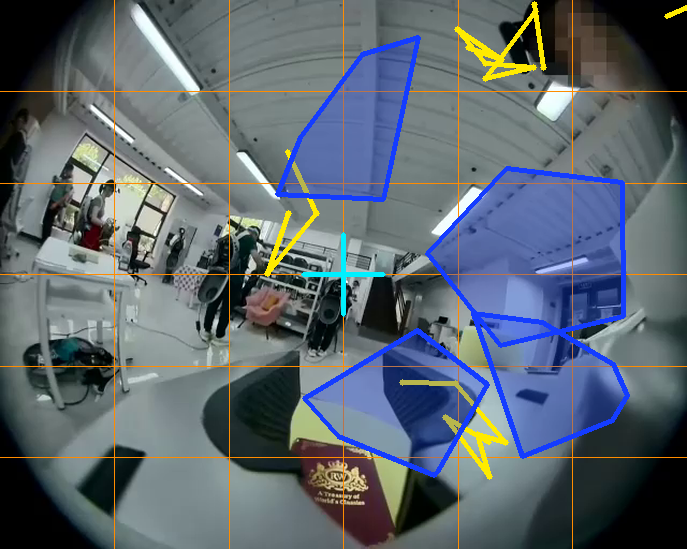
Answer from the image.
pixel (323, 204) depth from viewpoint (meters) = 3.27
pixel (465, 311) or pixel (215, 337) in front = pixel (215, 337)
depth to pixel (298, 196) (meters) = 3.18
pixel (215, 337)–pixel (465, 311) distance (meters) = 5.44
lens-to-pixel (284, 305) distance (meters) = 3.01
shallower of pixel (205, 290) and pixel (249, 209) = pixel (205, 290)
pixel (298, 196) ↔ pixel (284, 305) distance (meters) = 2.26
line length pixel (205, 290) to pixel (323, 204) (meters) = 2.69
